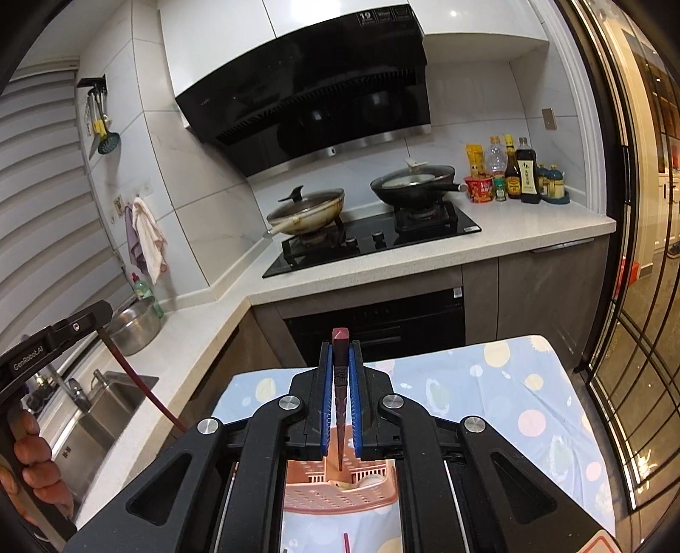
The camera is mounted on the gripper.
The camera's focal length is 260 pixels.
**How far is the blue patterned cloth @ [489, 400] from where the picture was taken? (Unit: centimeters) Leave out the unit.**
33.9

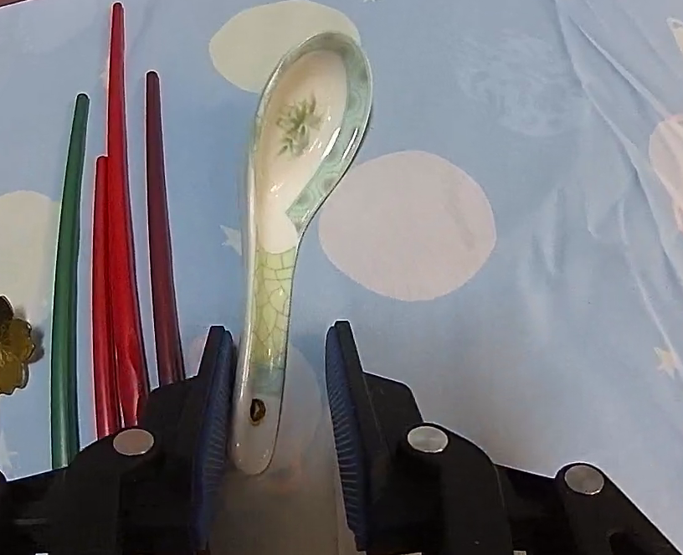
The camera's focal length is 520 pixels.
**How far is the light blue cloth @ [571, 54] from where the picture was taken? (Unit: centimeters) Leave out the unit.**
17.2

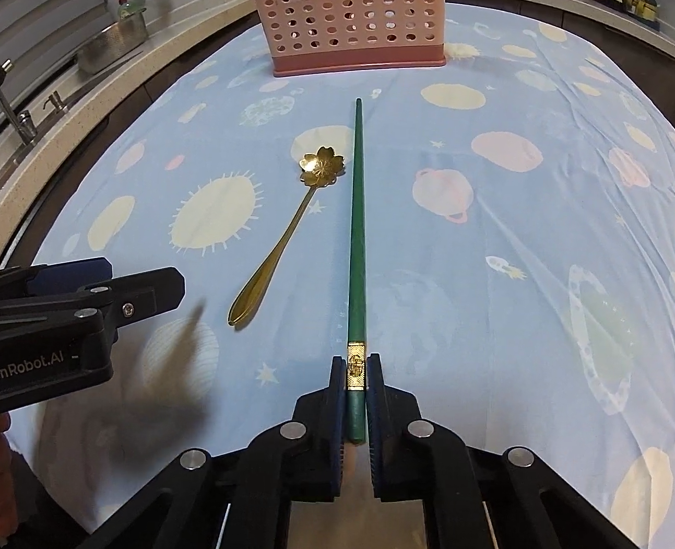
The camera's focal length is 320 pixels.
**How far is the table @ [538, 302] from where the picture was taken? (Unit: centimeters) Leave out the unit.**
12.5

